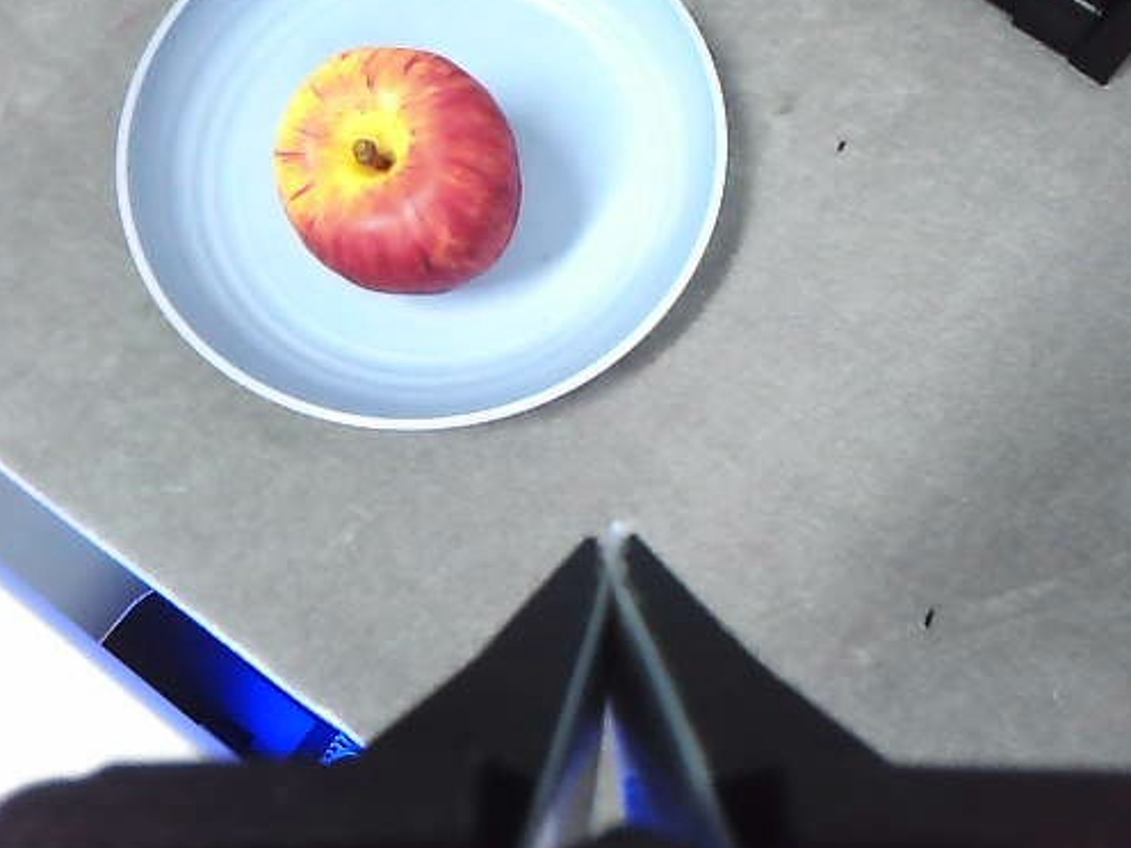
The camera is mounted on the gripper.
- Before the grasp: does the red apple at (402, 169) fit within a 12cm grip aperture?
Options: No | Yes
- Yes
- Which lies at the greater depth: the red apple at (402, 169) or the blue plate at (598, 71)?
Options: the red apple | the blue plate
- the blue plate
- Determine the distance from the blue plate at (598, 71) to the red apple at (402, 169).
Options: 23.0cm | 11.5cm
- 11.5cm
